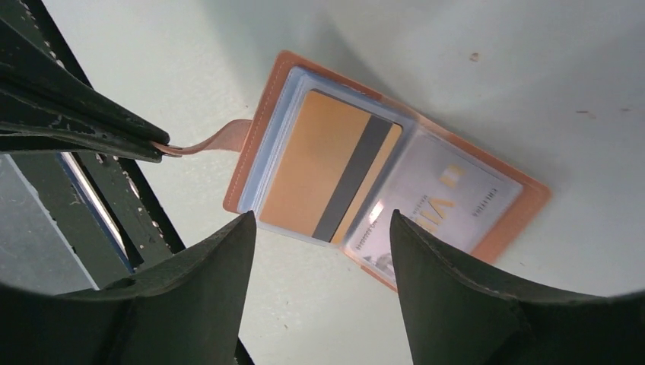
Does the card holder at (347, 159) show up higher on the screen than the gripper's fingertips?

Yes.

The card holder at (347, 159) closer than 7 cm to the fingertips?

Yes.

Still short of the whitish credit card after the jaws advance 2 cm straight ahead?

Yes.

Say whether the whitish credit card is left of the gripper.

No.

